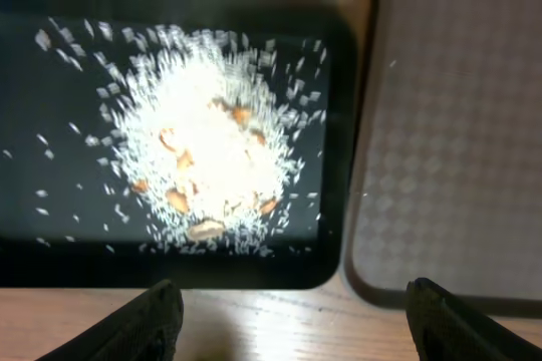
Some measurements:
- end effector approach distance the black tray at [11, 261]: 11.5 centimeters
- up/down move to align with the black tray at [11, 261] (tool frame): down by 8.5 centimeters
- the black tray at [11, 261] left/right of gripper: left
